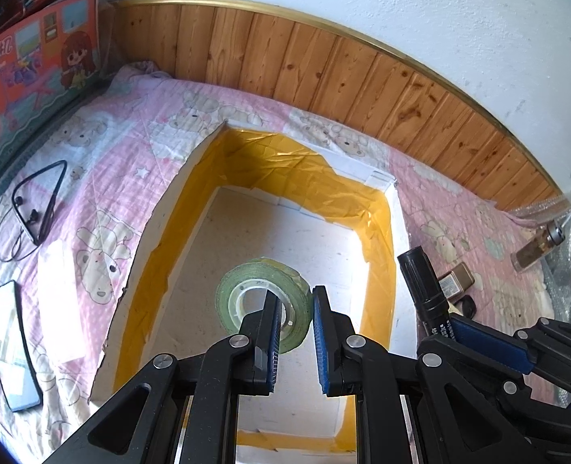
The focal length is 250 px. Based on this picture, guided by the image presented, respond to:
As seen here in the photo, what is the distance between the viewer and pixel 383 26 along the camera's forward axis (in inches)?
13.62

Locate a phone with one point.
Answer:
[12,344]

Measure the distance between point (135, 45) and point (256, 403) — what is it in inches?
30.87

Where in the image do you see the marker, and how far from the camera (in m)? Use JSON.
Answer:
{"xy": [423, 279], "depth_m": 0.095}

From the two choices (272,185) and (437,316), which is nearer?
(437,316)

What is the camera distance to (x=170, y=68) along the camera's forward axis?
19.12 inches

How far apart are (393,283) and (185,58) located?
2.078 feet

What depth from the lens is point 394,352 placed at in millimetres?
188

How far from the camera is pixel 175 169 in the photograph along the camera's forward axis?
35.6 centimetres

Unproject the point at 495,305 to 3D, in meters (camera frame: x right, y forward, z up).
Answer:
(0.440, 0.373, -0.160)

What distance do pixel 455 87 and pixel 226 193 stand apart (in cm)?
53.8

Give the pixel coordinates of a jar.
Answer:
[538, 247]

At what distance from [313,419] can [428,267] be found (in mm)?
226

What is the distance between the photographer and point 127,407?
1.85 inches

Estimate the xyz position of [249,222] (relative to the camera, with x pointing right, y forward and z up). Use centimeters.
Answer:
(-4.8, 33.6, 1.2)

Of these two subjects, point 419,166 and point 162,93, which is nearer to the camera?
point 162,93

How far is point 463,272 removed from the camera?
0.336 metres

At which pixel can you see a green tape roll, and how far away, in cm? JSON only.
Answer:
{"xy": [253, 283], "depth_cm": 11.0}

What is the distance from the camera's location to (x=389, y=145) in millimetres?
546

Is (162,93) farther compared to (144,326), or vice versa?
(162,93)

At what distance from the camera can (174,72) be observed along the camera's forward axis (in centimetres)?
49.4
